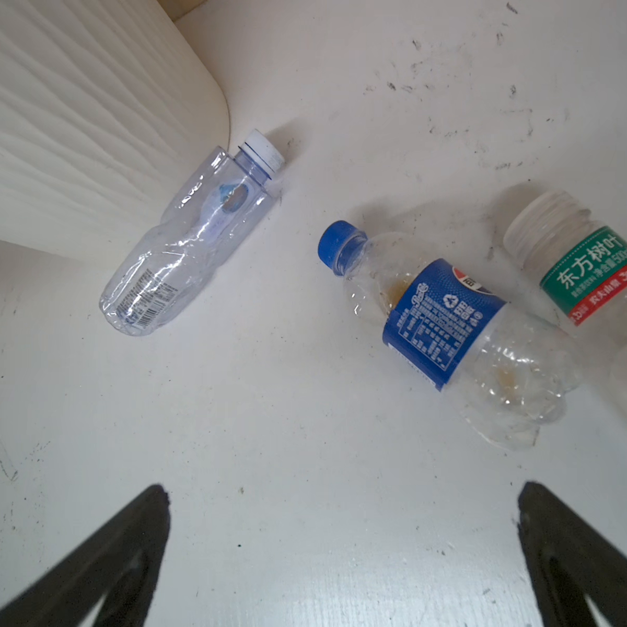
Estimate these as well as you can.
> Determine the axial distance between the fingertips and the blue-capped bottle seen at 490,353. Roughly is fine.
Around 8cm
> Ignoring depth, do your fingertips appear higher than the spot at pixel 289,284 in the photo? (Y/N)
N
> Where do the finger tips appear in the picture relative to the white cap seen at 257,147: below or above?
Below
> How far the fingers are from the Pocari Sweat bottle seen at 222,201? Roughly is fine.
Around 23cm
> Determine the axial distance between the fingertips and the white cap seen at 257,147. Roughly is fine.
Around 23cm
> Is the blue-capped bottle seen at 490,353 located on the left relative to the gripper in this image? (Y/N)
N
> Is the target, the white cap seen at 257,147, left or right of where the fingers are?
Left
